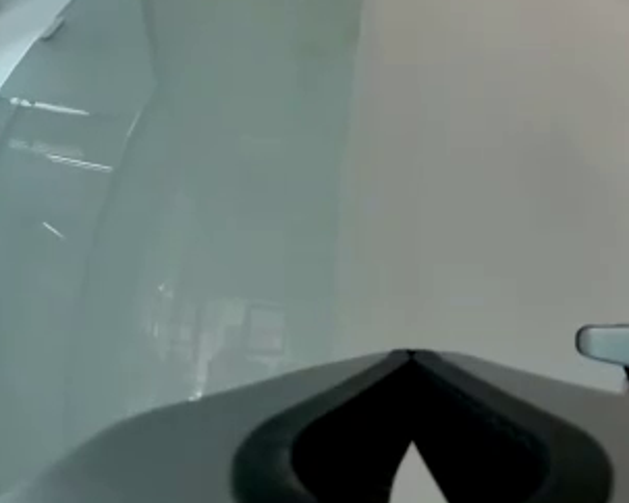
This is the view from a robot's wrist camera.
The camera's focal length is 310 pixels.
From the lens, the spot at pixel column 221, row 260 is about 52 cm away.
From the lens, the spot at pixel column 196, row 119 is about 60 cm away.
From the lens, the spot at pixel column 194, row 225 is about 54 cm away.
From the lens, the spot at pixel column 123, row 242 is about 53 cm away.
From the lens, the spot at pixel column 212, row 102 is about 61 cm away.
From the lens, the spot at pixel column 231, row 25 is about 67 cm away.
